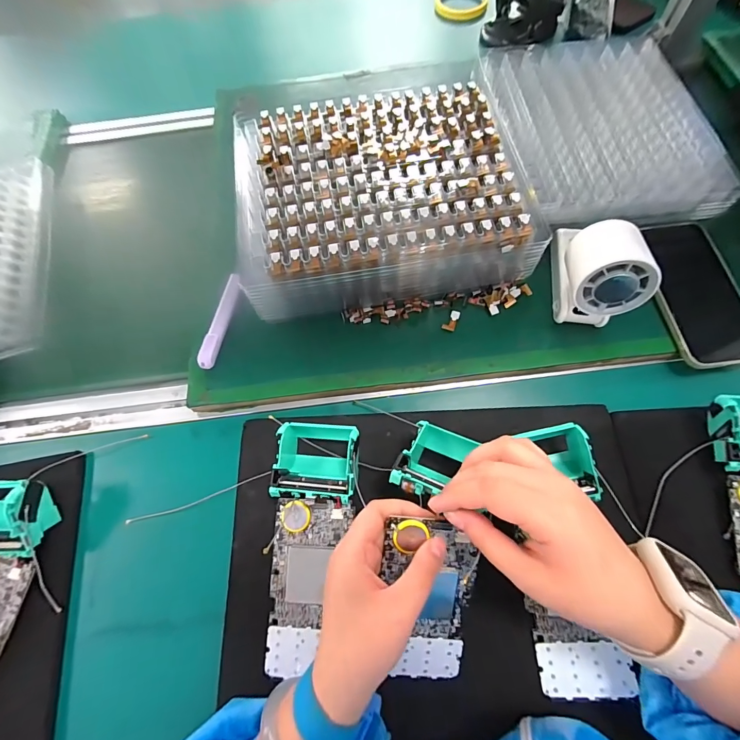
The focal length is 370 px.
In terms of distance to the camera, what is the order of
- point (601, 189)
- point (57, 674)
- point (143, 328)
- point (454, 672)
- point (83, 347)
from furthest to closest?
point (143, 328) > point (83, 347) > point (601, 189) > point (57, 674) > point (454, 672)

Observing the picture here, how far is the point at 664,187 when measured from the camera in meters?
0.413

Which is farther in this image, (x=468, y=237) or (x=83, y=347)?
(x=83, y=347)

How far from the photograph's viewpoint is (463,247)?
341mm

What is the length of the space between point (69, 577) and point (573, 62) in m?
0.818

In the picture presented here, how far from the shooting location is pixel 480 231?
0.341m

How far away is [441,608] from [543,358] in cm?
23.6

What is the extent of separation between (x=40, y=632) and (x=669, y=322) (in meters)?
0.629

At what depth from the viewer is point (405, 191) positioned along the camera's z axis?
36.3cm

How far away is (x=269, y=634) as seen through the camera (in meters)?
0.294

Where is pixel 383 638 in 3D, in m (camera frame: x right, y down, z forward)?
(0.008, 0.161, 0.223)

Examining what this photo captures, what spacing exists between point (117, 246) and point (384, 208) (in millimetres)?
380

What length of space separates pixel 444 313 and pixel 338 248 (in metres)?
0.127

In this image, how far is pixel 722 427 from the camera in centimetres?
31.7

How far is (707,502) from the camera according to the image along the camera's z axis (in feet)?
1.025

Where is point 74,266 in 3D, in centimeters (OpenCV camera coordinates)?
(-35.9, -12.6, 45.3)

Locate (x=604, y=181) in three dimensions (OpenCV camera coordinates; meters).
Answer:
(0.260, -0.209, 0.412)

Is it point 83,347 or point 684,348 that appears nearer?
point 684,348

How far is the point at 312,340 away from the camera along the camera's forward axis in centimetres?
38.7

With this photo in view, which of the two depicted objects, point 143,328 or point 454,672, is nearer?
point 454,672

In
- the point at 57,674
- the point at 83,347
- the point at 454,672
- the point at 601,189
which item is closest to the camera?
the point at 454,672

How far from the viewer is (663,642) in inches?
7.55

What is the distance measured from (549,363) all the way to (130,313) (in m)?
0.521
